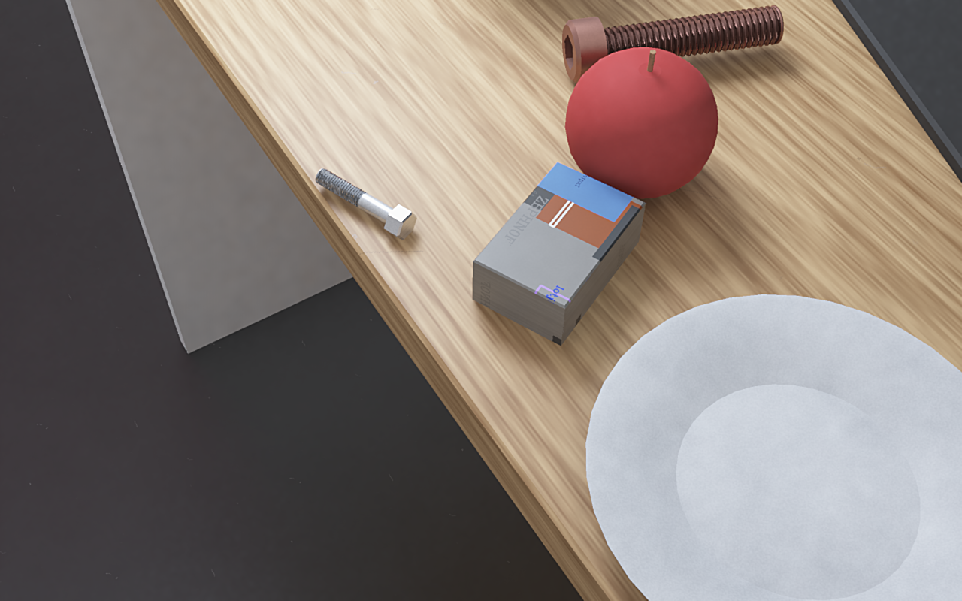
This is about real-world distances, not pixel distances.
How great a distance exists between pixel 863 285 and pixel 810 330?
49 millimetres

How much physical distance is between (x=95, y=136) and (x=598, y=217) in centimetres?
113.0

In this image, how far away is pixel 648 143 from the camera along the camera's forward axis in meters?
0.490

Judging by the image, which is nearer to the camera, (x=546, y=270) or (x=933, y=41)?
(x=546, y=270)

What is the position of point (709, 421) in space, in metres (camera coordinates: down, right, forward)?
(0.048, 0.090, 0.458)

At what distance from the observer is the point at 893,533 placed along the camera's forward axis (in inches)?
16.92

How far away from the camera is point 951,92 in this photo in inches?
22.31

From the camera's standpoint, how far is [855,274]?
51.0 centimetres

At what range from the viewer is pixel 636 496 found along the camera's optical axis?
0.429 m

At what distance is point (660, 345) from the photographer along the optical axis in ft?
1.529

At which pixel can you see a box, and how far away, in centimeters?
[558,252], 48.0 centimeters

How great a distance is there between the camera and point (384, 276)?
0.506 meters

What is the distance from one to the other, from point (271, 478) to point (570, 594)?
1.054 feet

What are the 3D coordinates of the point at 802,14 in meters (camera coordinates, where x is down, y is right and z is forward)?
(-0.152, 0.171, 0.617)

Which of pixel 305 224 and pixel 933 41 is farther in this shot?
pixel 305 224

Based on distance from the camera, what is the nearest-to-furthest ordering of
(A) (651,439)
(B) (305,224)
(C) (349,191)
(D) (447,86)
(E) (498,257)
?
(A) (651,439), (E) (498,257), (C) (349,191), (D) (447,86), (B) (305,224)

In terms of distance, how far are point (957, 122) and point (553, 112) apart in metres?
0.193

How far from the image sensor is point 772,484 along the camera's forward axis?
442mm
